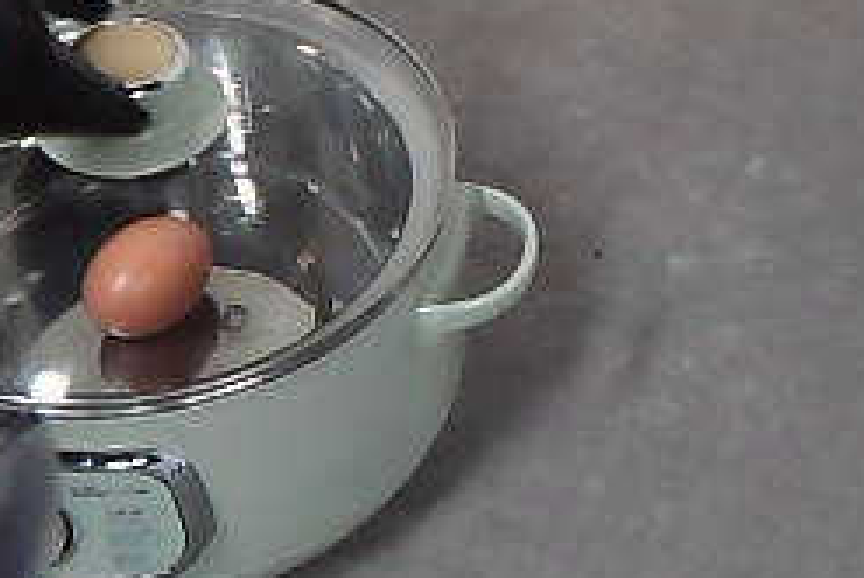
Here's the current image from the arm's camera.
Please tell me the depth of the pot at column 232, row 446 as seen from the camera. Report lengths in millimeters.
539
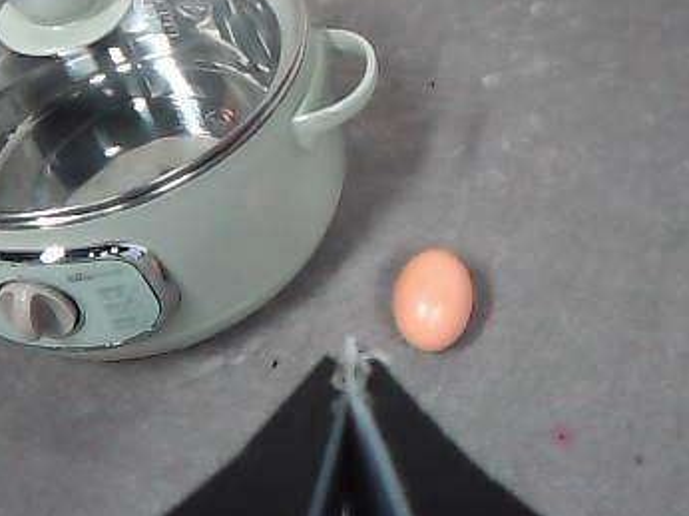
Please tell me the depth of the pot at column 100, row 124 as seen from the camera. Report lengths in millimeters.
567
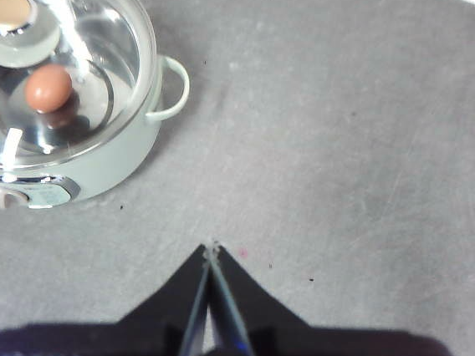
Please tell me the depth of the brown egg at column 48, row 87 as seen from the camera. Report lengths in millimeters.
399
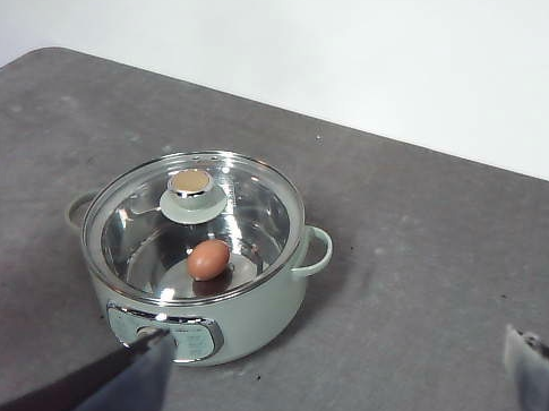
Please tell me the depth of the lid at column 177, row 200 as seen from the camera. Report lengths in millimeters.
521
